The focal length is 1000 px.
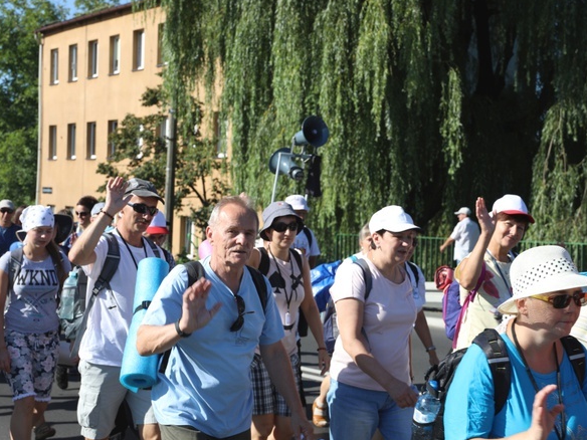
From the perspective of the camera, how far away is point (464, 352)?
11.2 ft

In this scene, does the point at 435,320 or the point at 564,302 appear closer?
the point at 564,302

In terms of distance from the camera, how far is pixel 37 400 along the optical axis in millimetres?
6938

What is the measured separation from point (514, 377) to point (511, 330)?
0.18 metres

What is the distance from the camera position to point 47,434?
7888mm

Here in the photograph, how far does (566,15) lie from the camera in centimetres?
1633

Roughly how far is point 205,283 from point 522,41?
573 inches

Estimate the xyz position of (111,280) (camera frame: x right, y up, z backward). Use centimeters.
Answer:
(-101, -34, -557)

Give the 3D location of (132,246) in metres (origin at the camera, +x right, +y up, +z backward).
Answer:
(-0.92, -0.15, -5.72)

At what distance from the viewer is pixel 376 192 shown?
17.4m

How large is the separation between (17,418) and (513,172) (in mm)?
13642

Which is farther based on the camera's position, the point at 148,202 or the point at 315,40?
the point at 315,40

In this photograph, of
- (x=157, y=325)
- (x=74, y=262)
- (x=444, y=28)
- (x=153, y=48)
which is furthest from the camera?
(x=153, y=48)

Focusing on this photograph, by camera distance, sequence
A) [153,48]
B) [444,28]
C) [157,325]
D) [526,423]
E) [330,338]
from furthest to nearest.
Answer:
[153,48], [444,28], [330,338], [157,325], [526,423]

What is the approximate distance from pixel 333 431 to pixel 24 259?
3.07 metres

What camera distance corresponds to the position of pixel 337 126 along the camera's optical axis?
56.1 ft

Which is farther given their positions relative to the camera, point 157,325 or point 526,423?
point 157,325

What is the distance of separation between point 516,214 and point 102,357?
2.43 m

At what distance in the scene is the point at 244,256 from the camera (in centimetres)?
415

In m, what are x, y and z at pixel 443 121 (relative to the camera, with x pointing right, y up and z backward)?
(2.63, 1.73, -17.39)

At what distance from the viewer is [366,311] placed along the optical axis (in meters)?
5.09

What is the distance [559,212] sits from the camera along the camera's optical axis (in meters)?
16.7

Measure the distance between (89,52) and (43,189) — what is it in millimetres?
6332
